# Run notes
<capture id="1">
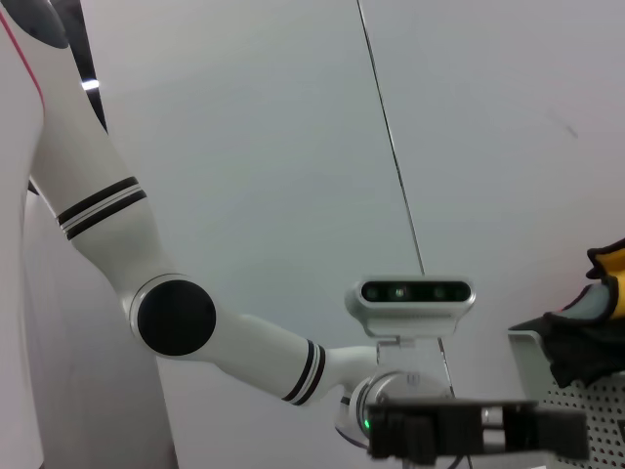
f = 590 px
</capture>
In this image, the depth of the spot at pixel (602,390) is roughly 55 cm.
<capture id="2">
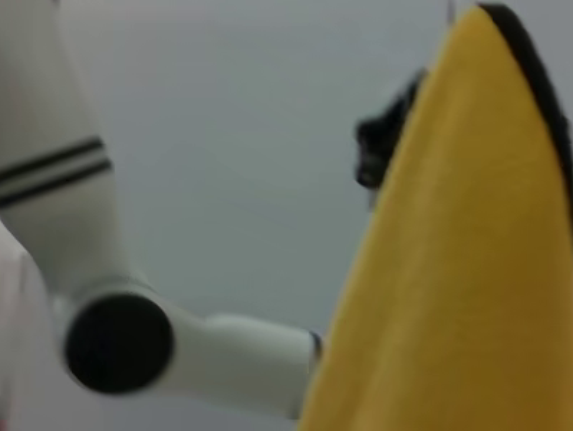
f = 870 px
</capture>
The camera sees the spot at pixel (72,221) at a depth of 48 cm.
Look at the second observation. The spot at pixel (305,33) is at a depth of 84 cm.
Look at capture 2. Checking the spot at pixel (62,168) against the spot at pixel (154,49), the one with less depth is the spot at pixel (62,168).
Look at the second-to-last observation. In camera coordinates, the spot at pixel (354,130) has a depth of 81 cm.
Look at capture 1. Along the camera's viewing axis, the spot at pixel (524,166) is 78 cm out.
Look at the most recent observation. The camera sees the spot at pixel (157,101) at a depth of 85 cm.
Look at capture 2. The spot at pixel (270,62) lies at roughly 84 cm from the camera.
